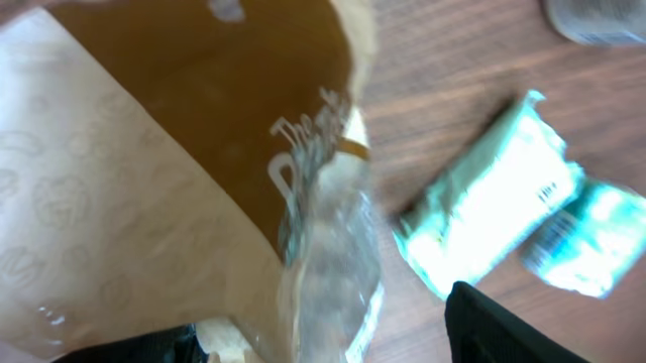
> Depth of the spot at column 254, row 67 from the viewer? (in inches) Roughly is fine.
Roughly 7 inches.
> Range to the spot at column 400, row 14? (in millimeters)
It's about 169 millimeters away.
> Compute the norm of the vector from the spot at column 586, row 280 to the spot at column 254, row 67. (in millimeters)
About 256 millimeters apart.
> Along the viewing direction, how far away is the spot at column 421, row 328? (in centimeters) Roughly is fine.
Close to 26 centimeters.
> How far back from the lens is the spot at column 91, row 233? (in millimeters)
Roughly 193 millimeters from the viewpoint.
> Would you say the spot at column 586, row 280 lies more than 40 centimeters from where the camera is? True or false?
False
